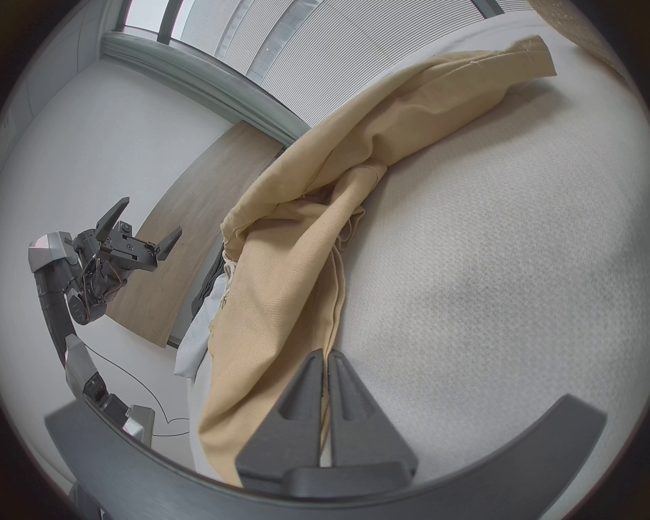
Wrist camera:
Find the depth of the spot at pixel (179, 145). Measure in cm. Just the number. 80.4
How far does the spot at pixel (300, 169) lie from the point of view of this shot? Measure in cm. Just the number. 10.7
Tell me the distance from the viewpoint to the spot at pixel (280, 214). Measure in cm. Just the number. 15.7
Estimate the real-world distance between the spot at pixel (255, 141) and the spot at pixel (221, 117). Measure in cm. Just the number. 39.3
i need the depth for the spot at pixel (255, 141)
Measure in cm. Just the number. 106.9
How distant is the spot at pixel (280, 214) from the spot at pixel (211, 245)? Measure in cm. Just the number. 87.8
